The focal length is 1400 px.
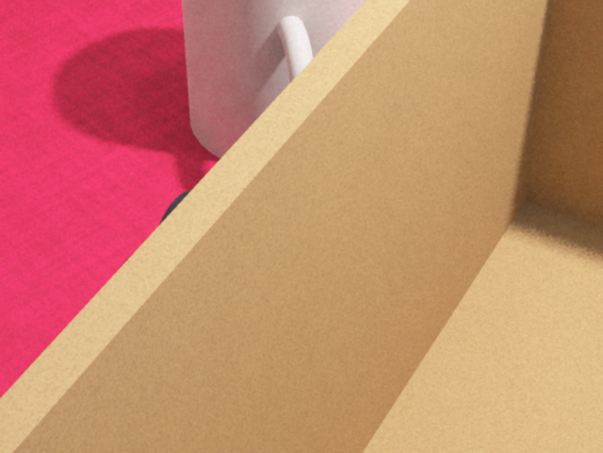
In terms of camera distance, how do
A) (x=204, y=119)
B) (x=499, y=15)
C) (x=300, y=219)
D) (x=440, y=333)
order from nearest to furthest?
1. (x=300, y=219)
2. (x=499, y=15)
3. (x=440, y=333)
4. (x=204, y=119)

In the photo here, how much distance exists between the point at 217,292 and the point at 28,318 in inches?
8.57

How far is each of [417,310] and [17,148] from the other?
0.207m

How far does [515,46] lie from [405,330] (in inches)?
4.01

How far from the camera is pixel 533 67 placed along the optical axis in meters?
0.500

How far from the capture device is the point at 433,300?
482 millimetres

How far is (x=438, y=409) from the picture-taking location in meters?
0.479

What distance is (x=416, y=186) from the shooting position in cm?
42.2

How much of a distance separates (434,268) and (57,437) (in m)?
0.223

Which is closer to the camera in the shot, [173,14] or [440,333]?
[440,333]

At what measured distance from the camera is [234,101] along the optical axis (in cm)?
55.7

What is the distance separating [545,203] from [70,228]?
0.187 m

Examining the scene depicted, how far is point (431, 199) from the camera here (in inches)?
17.31

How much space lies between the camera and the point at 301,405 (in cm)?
39.2

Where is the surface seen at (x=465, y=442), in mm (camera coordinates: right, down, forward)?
(55, 72, 468)

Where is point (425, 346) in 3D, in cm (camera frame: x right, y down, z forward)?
(4.4, 4.2, 49.3)

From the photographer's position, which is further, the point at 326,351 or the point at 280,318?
the point at 326,351

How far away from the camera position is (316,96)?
33.3 centimetres

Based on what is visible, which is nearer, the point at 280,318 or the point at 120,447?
the point at 120,447

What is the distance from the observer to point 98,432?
0.930ft

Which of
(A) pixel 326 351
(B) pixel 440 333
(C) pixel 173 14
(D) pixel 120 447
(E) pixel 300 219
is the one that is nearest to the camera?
(D) pixel 120 447

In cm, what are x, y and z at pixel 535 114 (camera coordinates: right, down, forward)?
(8.8, -4.2, 52.6)
